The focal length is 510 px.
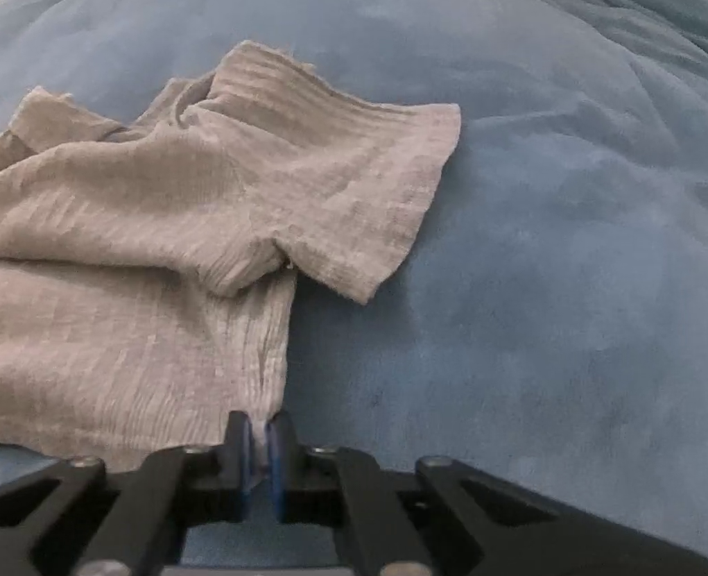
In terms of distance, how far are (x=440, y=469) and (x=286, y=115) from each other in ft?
0.702

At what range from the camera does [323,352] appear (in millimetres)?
197

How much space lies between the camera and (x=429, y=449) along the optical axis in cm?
17.4

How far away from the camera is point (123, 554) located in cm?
5.6

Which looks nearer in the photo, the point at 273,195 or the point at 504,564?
the point at 504,564

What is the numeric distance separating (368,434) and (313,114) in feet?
0.543

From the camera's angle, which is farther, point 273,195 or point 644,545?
point 273,195

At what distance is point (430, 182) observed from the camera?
0.763ft

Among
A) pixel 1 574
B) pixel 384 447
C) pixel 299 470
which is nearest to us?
pixel 1 574

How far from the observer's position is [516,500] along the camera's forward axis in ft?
0.255

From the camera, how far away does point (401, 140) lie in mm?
258

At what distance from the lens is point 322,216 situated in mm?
211

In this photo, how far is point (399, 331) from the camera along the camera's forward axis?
202mm

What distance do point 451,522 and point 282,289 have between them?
0.421ft

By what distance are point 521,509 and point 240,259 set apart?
0.461ft

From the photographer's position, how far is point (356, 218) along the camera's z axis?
0.690ft

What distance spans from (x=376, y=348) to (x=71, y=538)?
144 mm

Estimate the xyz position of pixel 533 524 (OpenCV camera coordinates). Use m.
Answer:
(0.027, 0.033, 0.067)

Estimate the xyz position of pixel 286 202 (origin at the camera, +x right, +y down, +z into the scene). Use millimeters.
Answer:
(-28, -36, 216)

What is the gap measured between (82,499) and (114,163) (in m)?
0.190

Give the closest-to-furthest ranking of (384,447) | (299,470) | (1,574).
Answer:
1. (1,574)
2. (299,470)
3. (384,447)

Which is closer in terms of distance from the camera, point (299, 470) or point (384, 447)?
point (299, 470)

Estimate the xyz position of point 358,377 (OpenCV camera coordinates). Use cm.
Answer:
(0.2, 3.3, 19.3)
